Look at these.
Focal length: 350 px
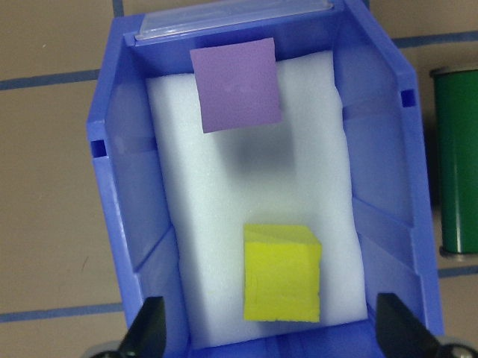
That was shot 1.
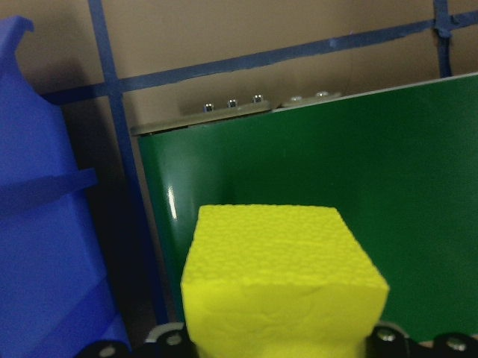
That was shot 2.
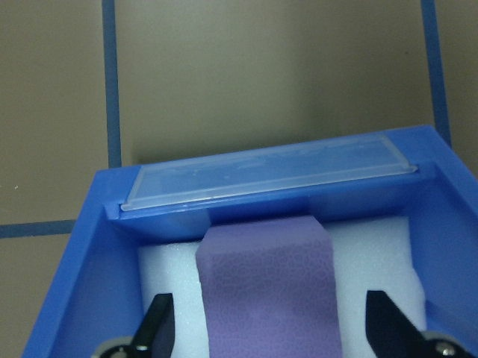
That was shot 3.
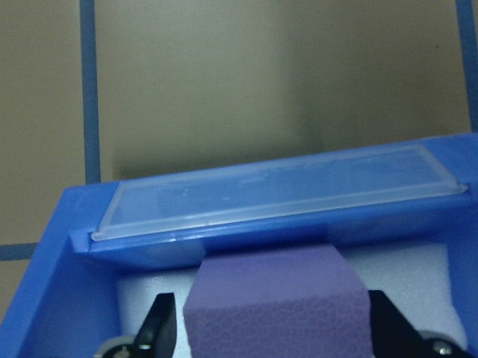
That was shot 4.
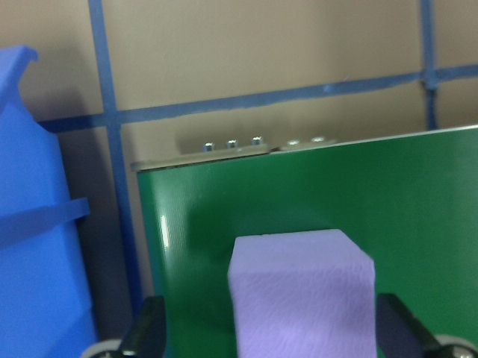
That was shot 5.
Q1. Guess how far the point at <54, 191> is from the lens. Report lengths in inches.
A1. 9.3

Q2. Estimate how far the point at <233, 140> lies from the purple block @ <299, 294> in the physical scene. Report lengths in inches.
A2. 5.3

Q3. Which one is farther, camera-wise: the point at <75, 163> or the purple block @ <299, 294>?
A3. point at <75, 163>

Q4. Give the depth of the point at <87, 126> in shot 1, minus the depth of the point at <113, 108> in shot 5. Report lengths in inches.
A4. -2.1

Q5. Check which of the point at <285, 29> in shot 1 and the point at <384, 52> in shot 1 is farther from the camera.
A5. point at <285, 29> in shot 1

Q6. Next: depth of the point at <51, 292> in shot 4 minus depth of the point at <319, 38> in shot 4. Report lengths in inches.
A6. -3.3

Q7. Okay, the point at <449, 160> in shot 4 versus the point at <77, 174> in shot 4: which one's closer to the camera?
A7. point at <449, 160> in shot 4

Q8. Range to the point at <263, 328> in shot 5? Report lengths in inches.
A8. 6.4

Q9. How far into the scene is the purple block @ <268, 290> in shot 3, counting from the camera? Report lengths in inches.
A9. 6.4

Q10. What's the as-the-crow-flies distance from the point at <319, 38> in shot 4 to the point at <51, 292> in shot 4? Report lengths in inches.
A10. 7.9

